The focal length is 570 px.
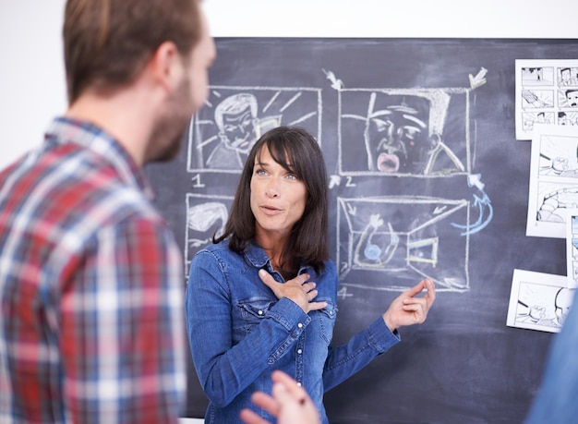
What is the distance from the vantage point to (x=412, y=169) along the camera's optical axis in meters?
2.02

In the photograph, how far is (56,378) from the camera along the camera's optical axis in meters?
0.67

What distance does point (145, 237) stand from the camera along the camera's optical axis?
0.63 m

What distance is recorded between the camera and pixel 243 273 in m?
1.61

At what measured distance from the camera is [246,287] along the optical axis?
5.24 ft

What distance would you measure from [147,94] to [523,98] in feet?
5.28

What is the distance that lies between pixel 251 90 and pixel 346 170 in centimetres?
46

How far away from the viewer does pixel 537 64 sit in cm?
199

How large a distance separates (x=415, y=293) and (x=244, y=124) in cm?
87

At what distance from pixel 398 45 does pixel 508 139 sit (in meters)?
0.51

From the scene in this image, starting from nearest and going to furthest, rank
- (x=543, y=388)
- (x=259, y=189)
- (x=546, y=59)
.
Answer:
(x=543, y=388), (x=259, y=189), (x=546, y=59)

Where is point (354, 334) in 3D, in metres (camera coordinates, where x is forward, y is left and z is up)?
(2.05, -0.23, -0.44)

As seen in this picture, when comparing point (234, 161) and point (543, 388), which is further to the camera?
point (234, 161)

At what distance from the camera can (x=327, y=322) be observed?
5.64ft

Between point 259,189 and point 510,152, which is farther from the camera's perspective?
point 510,152

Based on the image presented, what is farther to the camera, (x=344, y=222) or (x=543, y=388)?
(x=344, y=222)

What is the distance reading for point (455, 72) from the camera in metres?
2.01

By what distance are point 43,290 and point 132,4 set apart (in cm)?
37

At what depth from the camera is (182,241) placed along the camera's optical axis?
211cm

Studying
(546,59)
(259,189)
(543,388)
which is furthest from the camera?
(546,59)

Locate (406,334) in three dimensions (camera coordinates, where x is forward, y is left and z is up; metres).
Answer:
(2.02, -0.42, -0.44)

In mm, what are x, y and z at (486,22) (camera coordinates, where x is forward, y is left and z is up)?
(2023, -701, 673)

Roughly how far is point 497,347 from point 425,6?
4.05ft
